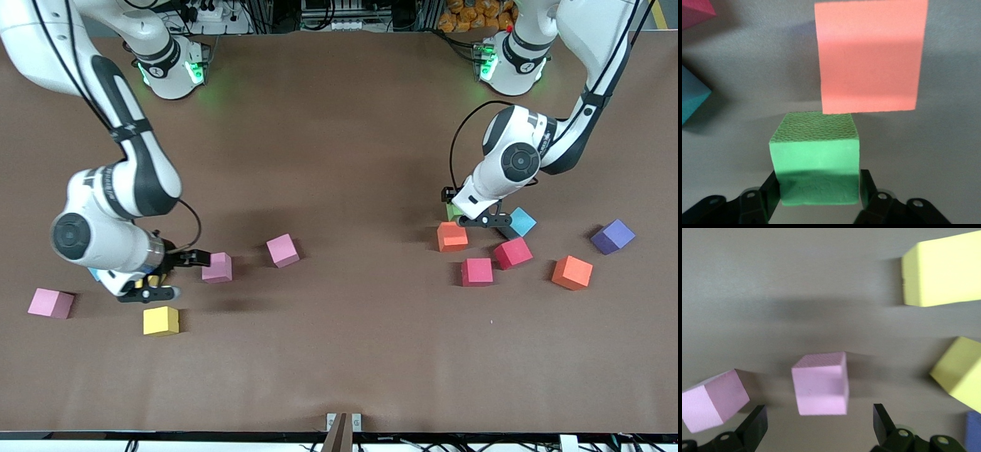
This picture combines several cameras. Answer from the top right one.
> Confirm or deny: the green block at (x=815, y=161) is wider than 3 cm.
yes
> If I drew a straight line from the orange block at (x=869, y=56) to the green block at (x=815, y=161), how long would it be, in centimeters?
7.8 cm
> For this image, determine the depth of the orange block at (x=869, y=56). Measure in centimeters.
10.1 cm
